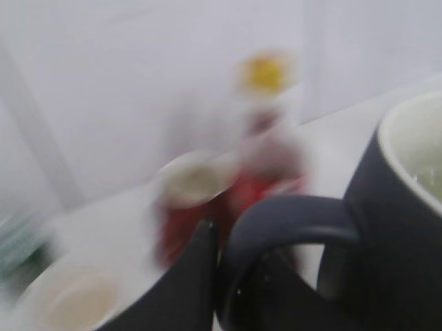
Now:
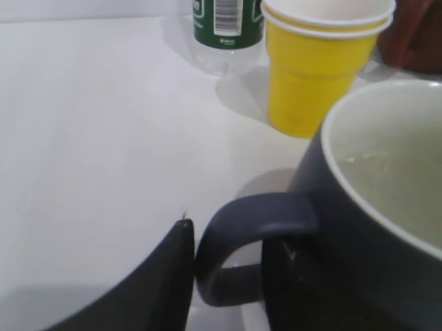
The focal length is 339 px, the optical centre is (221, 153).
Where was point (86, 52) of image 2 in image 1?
out of view
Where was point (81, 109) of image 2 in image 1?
out of view
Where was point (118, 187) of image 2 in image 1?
out of view
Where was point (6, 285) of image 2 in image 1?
out of view
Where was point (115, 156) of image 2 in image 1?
out of view
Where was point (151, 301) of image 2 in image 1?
on the gripper
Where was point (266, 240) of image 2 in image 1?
on the gripper
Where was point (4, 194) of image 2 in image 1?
out of view
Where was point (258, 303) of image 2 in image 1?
out of view
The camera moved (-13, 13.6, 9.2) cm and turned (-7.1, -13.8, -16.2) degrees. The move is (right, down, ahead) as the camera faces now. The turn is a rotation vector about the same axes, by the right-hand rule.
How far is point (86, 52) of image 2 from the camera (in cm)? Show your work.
Match in image 1: out of view, so can't triangulate
Depth: about 30.8 cm
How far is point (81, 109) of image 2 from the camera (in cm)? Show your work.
Match in image 1: out of view, so can't triangulate
Depth: about 24.6 cm
